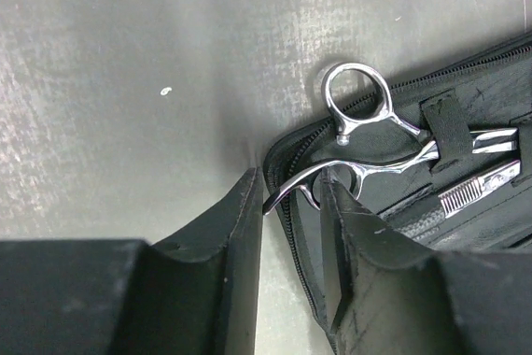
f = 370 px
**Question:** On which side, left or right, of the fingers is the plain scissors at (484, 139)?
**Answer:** right

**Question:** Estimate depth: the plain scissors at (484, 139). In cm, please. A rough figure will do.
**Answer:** 17

